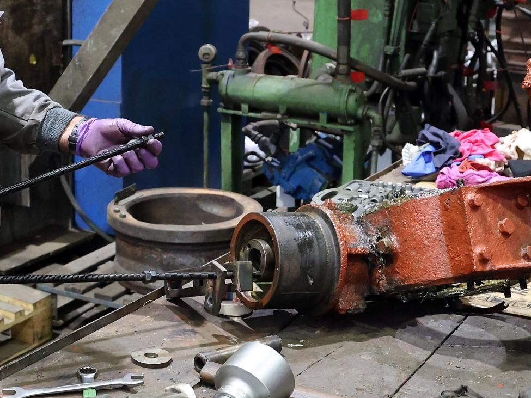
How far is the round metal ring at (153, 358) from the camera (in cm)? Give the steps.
Opposite edges: (131, 358), (171, 358)
True size ~ 6.2 cm
Apparent size = 171 - 131 = 40 px
Focal length ~ 940 px
Distance from the camera = focal length * true size / apparent size = 940 * 6.2 / 40 = 145.7 cm
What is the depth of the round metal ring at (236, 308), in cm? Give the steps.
Opposite edges: (219, 311), (253, 311)
True size ~ 5.8 cm
Apparent size = 253 - 219 = 34 px
Distance from the camera = focal length * true size / apparent size = 940 * 5.8 / 34 = 160.4 cm
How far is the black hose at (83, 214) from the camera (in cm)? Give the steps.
Opposite edges: (59, 177), (109, 241)
True size ~ 30.3 cm
Apparent size = sqrt((109 - 59)**2 + (241 - 177)**2) = 81 px
Distance from the camera = focal length * true size / apparent size = 940 * 30.3 / 81 = 351.6 cm
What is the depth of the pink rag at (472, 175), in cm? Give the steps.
Opposite edges: (436, 187), (507, 177)
True size ~ 16.9 cm
Apparent size = sqrt((507 - 436)**2 + (187 - 177)**2) = 72 px
Distance from the camera = focal length * true size / apparent size = 940 * 16.9 / 72 = 220.6 cm
